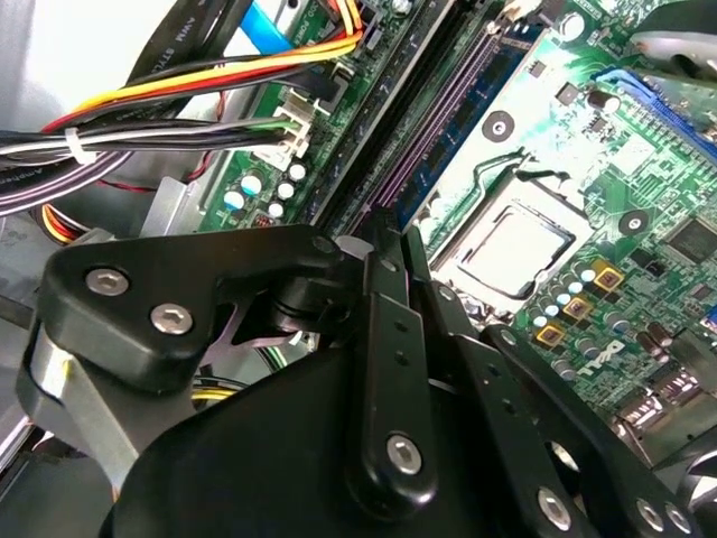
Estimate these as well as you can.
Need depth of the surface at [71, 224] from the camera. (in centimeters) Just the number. 16.5
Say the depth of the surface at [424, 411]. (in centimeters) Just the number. 7.4
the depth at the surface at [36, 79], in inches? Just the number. 6.8
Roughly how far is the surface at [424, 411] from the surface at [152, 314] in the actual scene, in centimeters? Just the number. 4.7
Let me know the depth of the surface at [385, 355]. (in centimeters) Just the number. 8.3
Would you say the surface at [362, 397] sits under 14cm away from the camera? yes
